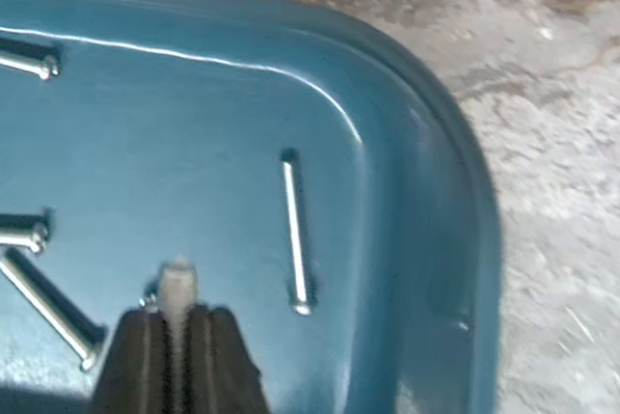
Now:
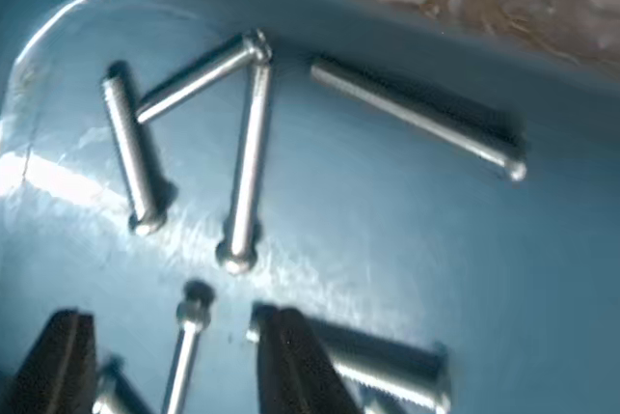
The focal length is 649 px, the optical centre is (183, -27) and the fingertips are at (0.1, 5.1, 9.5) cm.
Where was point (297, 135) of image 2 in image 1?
out of view
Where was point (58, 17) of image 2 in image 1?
out of view
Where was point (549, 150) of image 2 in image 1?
[74, 55]
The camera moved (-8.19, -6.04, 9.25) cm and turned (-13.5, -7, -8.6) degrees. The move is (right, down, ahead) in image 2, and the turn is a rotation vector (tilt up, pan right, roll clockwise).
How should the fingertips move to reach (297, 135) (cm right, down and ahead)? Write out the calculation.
In image 1: out of view, so can't triangulate
Depth ≈ 13.9 cm
Right of the camera ≈ 2.5 cm
Down from the camera ≈ 3.2 cm
From the fingertips = (right, down, depth) - fingertips = (2.5, 3.2, 13.9) - (0.1, 5.1, 9.5) = (2.4, -1.9, 4.4) cm
Between the fingers? no
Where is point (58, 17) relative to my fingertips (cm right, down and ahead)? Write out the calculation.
In image 1: out of view, so can't triangulate
Depth ≈ 14.6 cm
Right of the camera = (x - centre x) · depth / focal length = (58 - 183) · 14.6 / 649 = -2.8 cm
Down from the camera = (y - centre y) · depth / focal length = (17 - (-27)) · 14.6 / 649 = 1.0 cm
From the fingertips = (right, down, depth) - fingertips = (-2.8, 1.0, 14.6) - (0.1, 5.1, 9.5) = (-2.9, -4.1, 5.1) cm
Between the fingers? no
